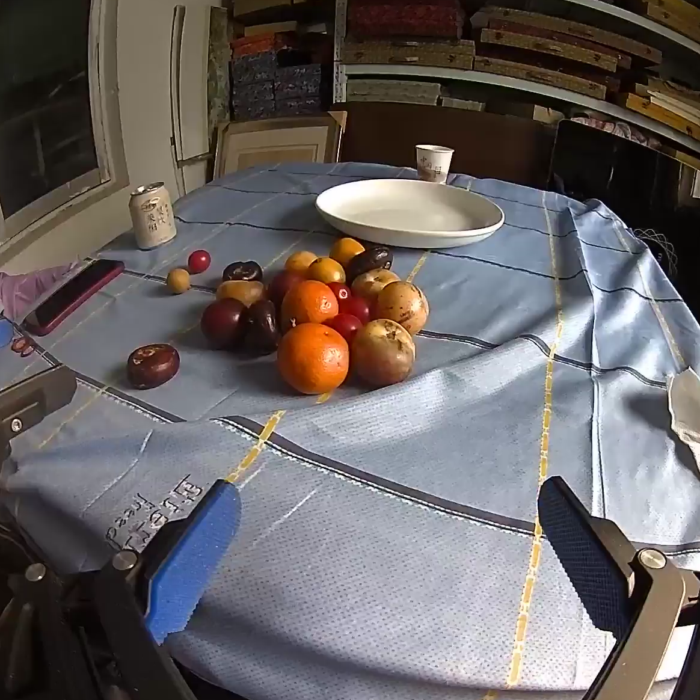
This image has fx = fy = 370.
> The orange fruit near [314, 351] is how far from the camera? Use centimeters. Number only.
22
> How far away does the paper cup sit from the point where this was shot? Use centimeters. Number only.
60
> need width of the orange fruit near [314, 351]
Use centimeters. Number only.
5
